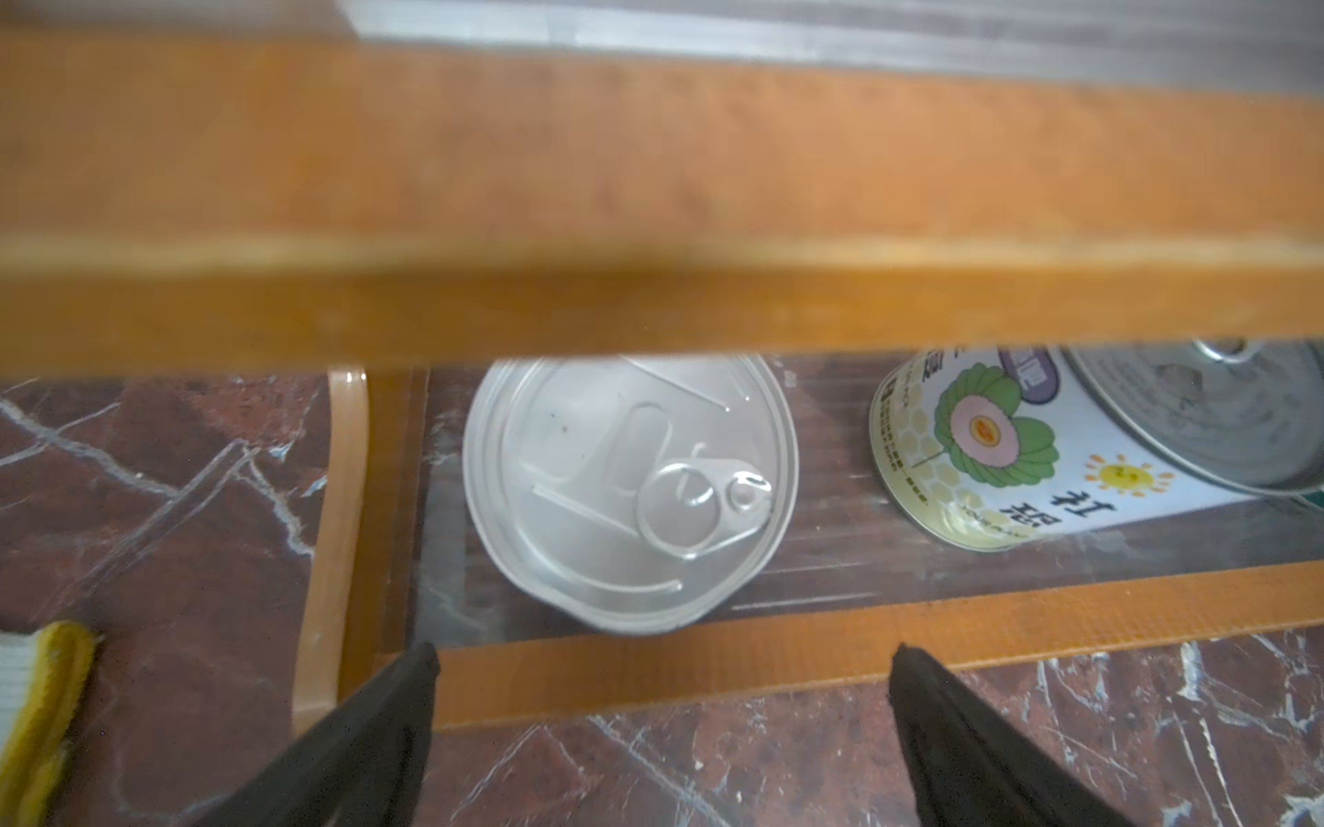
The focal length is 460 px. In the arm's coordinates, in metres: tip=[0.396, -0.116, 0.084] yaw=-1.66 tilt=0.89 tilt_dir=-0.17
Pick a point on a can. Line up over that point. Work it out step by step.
Can: at (632, 460)
Spot straight below the gripper: (643, 660)
Gap right in the image ~ -0.007 m
Gap up in the image ~ 0.041 m
Image right, in the arm's axes = (cos(yaw), sin(yaw)) = (cos(-1.66), sin(-1.66)) = (-0.089, -0.996)
Image up, in the arm's axes = (-sin(yaw), cos(yaw)) = (0.996, -0.089)
Move = gap right * image right + gap up * image up = -0.007 * (-0.089, -0.996) + 0.041 * (0.996, -0.089) = (0.041, 0.003) m
Goal = tip + move = (0.396, -0.116) + (0.041, 0.003) = (0.437, -0.113) m
Distance to move = sqrt(0.041**2 + 0.003**2) = 0.041 m
Lined up before moving (within 0.02 m)? 0.041 >= 0.02, so no
